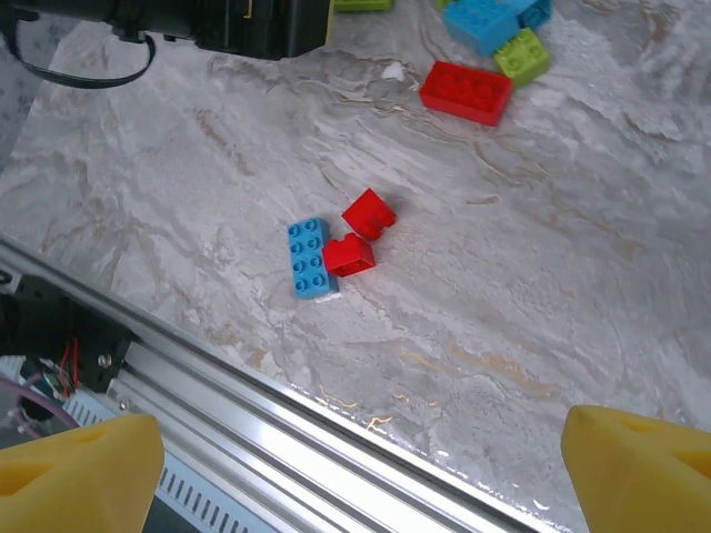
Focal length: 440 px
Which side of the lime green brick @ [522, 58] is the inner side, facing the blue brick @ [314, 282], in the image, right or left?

left

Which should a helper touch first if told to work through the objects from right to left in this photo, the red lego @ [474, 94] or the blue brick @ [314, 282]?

the red lego

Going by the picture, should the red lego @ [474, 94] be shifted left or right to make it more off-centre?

right

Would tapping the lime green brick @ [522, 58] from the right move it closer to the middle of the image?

yes

